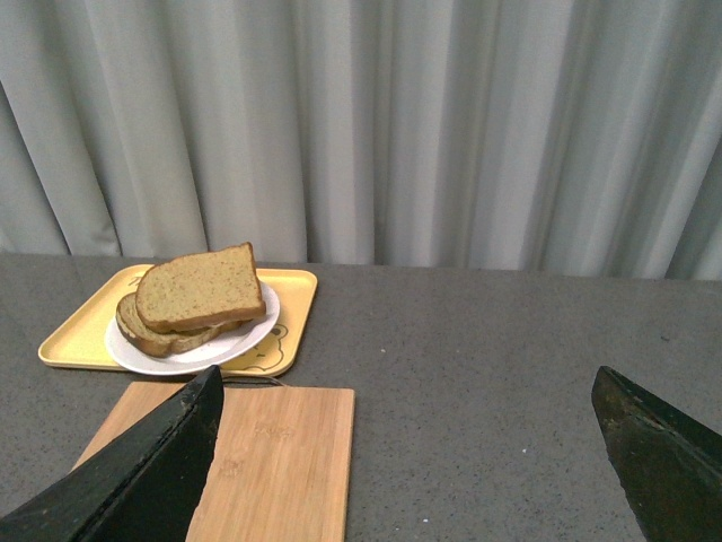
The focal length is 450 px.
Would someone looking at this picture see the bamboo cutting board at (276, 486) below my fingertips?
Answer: Yes.
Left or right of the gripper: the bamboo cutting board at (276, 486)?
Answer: Left.
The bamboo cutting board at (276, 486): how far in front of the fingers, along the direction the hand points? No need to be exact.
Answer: Around 6in.
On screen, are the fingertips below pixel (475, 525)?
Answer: No.
